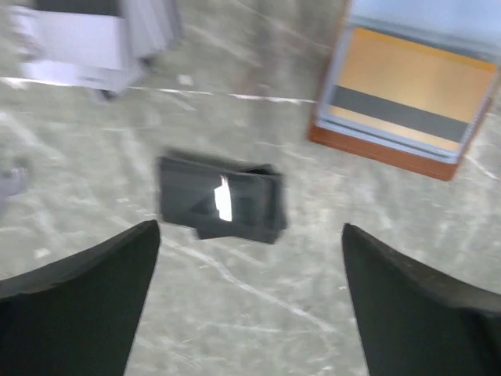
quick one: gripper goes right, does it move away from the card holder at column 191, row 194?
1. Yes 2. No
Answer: 1. Yes
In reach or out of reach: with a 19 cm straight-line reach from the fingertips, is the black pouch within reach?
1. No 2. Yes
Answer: 2. Yes
